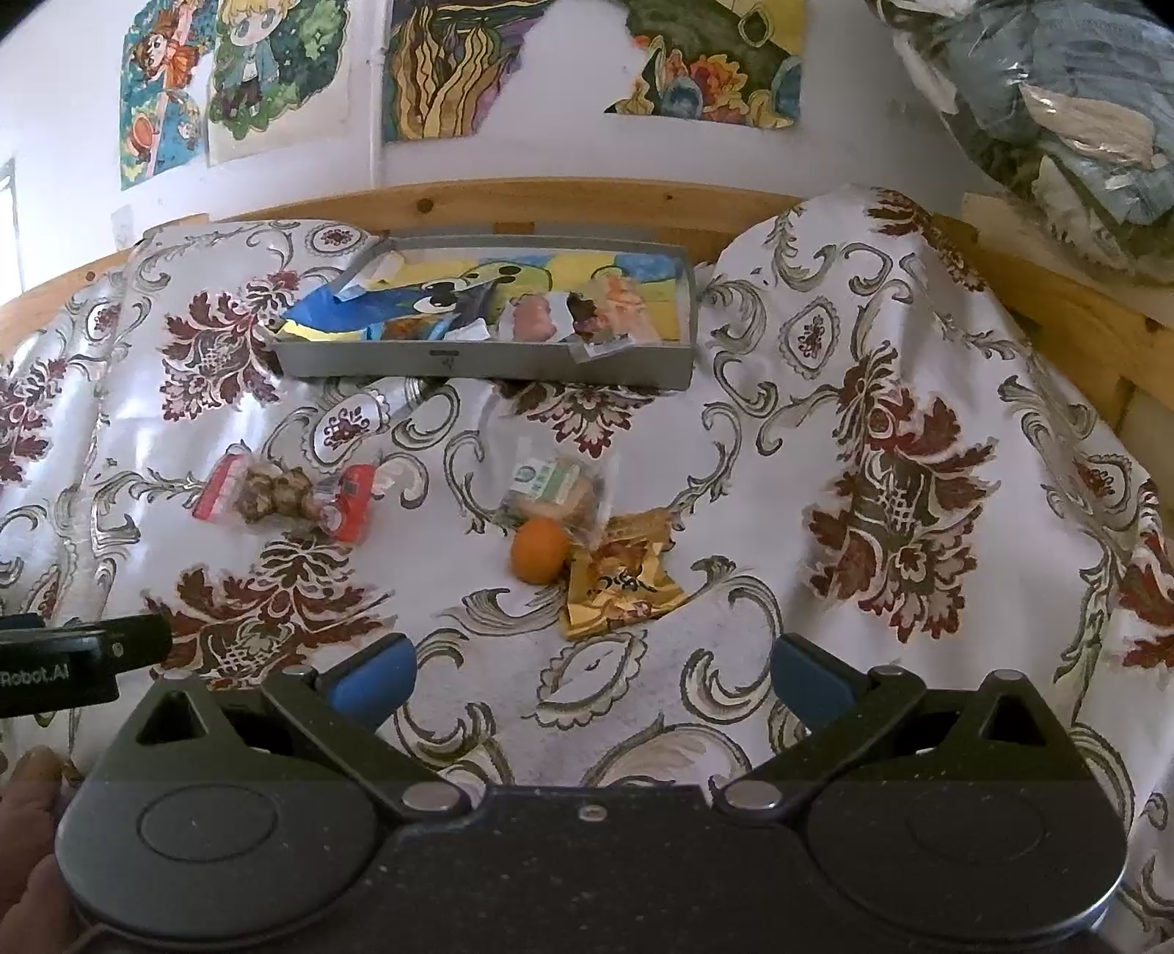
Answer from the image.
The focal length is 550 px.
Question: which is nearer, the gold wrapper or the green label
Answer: The closer one is the gold wrapper.

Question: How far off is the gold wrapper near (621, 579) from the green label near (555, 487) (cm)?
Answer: It's about 7.9 centimetres.

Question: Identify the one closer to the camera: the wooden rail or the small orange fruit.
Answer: The small orange fruit, it seems.

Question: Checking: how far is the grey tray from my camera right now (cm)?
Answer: Close to 39.1 centimetres.

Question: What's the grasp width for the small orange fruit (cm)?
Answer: Looks like 3.3 centimetres.

